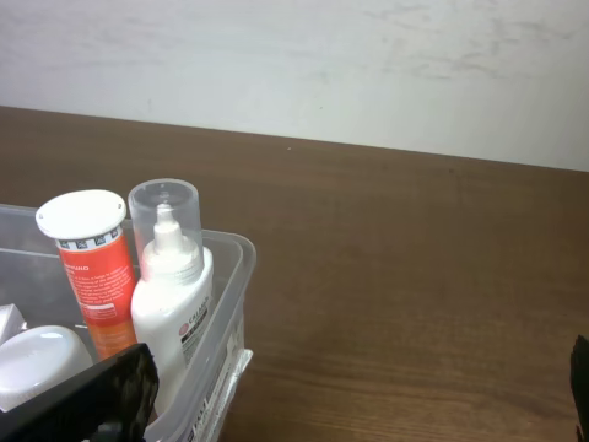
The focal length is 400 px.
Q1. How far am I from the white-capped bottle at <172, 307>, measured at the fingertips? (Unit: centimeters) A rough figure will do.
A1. About 13 centimeters.

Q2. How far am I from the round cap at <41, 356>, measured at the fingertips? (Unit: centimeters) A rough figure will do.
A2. About 12 centimeters.

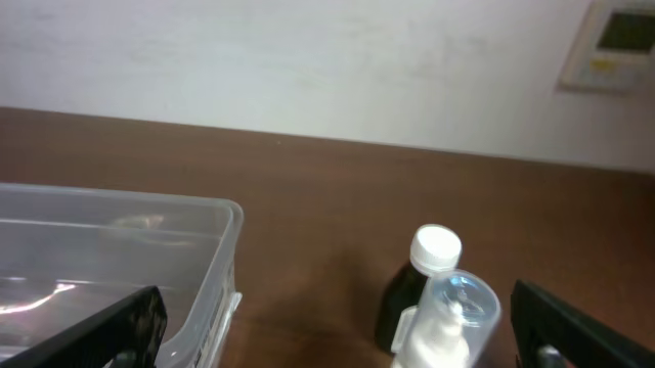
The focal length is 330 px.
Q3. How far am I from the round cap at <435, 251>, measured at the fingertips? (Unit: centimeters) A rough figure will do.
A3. About 13 centimeters.

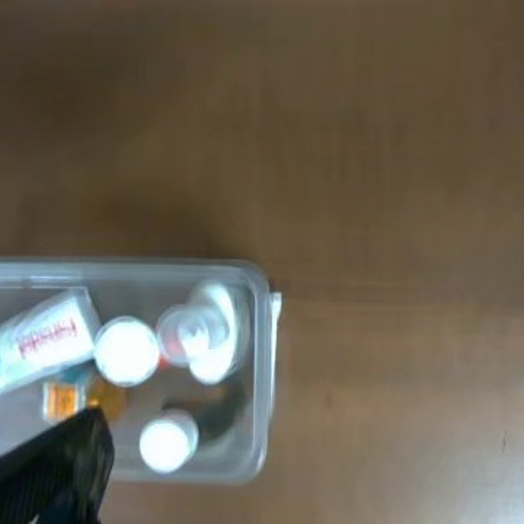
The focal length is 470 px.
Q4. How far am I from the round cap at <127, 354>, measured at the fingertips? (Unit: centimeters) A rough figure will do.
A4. About 19 centimeters.

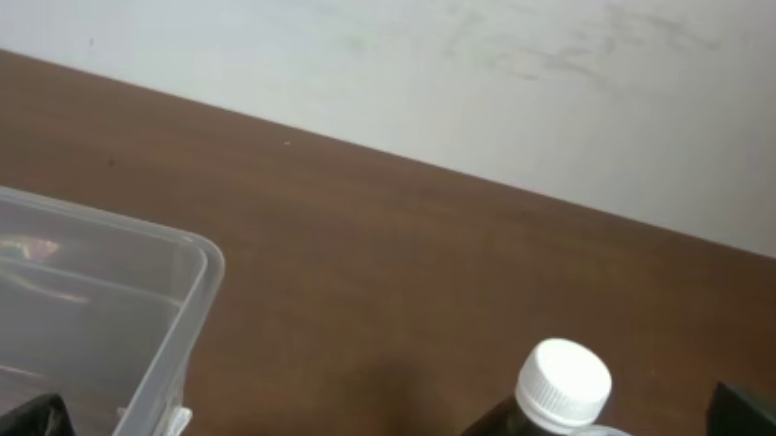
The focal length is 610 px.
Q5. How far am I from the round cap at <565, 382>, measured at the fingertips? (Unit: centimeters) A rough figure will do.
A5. About 14 centimeters.

